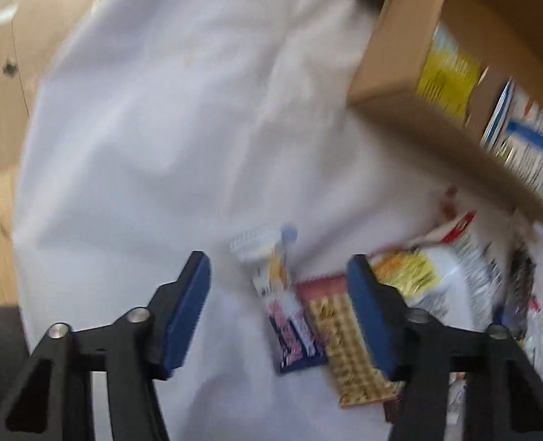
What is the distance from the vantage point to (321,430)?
152 millimetres

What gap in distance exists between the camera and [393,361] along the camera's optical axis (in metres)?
0.066

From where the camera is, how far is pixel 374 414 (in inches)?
6.42

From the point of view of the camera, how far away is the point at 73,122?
154 mm

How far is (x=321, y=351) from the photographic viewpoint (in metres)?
0.156

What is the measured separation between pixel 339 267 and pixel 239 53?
0.508ft

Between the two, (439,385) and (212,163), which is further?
(212,163)

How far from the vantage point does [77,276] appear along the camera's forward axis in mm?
137

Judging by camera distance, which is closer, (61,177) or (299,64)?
(61,177)

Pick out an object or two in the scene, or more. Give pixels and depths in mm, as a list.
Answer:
- waffle-pattern packet (351, 349): 148 mm
- purple bar (295, 336): 157 mm

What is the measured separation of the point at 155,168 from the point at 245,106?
0.217ft

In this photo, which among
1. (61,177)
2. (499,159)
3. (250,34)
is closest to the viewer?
(499,159)

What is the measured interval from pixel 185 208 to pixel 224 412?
0.398 feet

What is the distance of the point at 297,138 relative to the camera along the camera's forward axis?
173mm

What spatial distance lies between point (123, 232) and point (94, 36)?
143 mm

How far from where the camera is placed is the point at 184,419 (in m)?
0.134

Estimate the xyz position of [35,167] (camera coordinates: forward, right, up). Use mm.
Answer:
(149, -164, 30)

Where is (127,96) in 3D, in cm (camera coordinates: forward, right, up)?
(16.0, -9.4, 7.8)
